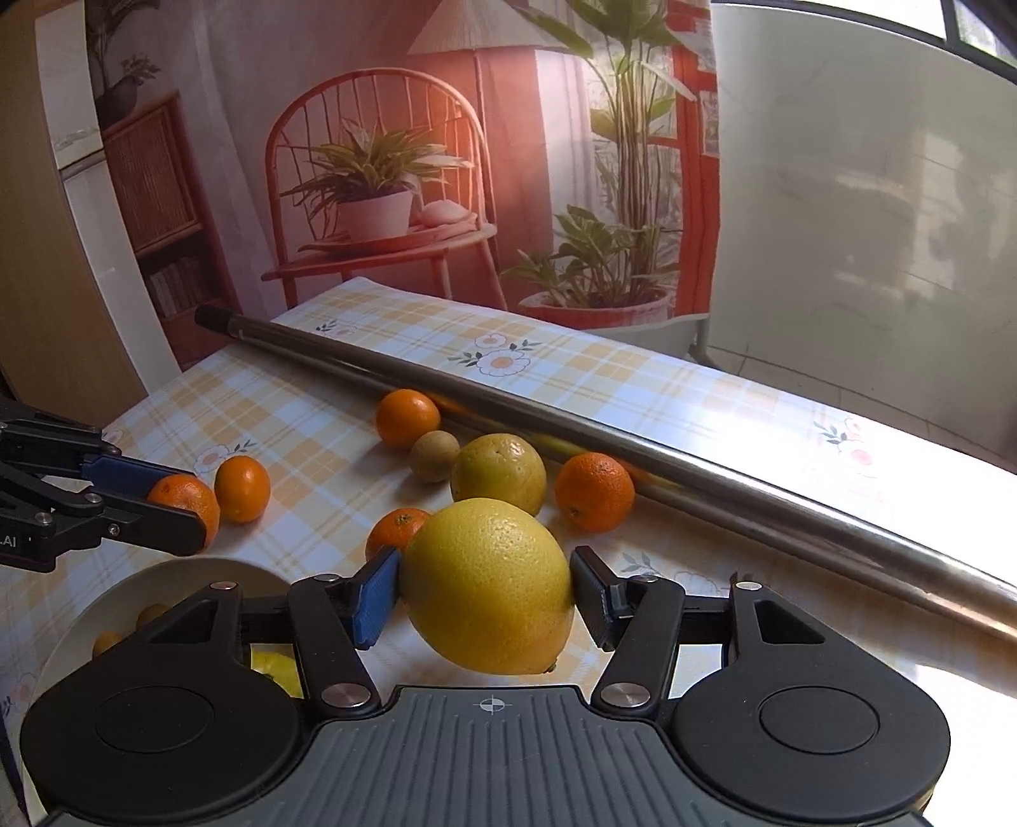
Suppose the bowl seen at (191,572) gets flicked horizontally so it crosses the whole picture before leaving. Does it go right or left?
Right
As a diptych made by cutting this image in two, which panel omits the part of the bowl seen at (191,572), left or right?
Right
